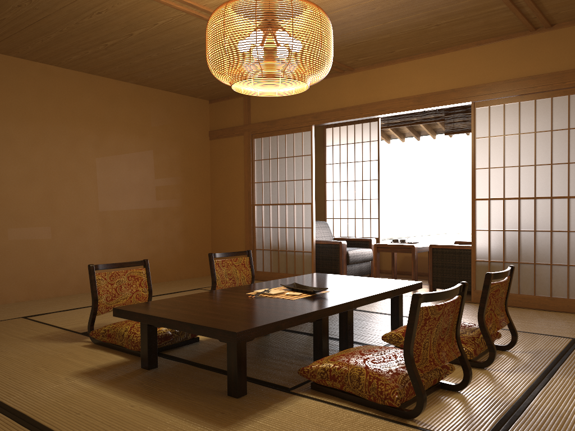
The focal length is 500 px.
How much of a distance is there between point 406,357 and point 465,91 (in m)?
3.48

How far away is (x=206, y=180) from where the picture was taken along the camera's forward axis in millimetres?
7079

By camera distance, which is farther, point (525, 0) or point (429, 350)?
point (525, 0)

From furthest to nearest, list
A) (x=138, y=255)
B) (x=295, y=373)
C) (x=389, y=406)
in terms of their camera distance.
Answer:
(x=138, y=255), (x=295, y=373), (x=389, y=406)

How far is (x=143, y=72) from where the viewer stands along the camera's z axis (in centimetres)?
566

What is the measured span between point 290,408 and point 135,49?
3.93m

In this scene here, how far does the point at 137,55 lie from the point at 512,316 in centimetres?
431

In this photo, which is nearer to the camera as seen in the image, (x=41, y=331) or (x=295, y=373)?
(x=295, y=373)

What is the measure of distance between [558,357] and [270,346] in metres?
1.77

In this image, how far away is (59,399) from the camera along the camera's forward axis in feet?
7.88

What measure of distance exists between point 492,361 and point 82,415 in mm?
2120

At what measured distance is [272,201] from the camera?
1016 cm

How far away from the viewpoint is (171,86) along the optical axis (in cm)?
627

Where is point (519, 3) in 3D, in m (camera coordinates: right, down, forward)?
(1.80, -1.73, 3.88)

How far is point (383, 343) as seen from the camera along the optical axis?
335 cm

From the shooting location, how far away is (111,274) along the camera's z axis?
358cm

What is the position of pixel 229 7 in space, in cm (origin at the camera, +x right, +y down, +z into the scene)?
(-32, -123, 281)

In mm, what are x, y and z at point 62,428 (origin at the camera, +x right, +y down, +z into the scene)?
(-936, 846, 2072)

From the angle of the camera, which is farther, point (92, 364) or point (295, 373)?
point (92, 364)

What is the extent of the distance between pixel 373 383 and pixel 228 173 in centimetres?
502

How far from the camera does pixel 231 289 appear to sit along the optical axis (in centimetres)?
349

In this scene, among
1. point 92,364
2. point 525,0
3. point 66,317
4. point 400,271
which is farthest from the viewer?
point 400,271

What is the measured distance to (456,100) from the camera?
4.87 m
